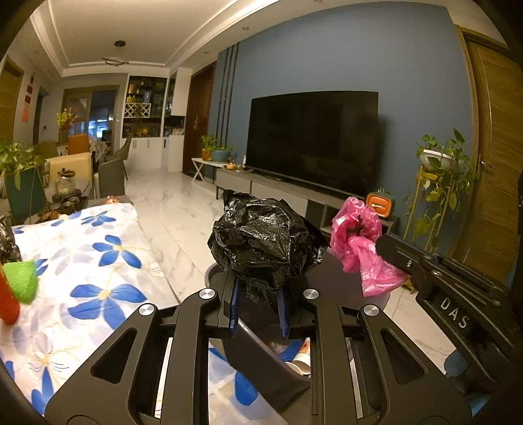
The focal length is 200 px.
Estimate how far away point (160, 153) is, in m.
4.345
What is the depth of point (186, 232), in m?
1.539
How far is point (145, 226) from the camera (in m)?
1.539
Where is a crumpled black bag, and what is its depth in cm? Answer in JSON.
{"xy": [264, 244], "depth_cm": 7.6}
